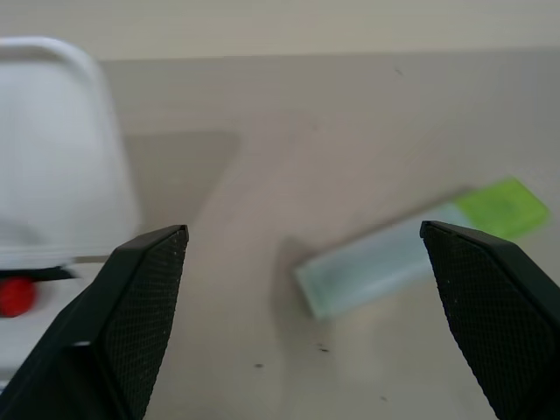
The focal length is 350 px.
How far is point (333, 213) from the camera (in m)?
0.171
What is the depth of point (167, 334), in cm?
8.5
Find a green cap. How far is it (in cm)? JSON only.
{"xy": [504, 210], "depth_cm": 16.3}
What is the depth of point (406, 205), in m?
0.170
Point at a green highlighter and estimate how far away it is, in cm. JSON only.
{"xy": [372, 267], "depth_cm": 15.3}
